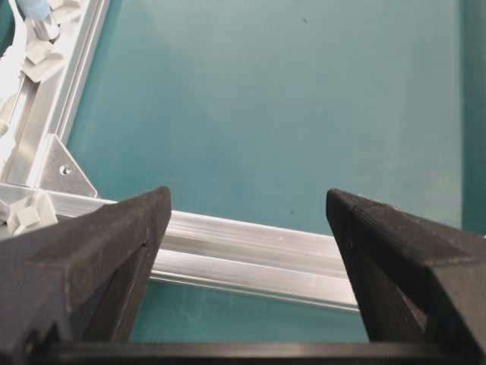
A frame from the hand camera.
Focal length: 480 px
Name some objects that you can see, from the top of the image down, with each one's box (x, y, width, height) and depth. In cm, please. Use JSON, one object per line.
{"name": "silver aluminum rail", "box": [2, 0, 107, 186], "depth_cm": 23.9}
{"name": "silver aluminum rail", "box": [0, 184, 357, 126], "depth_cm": 22.1}

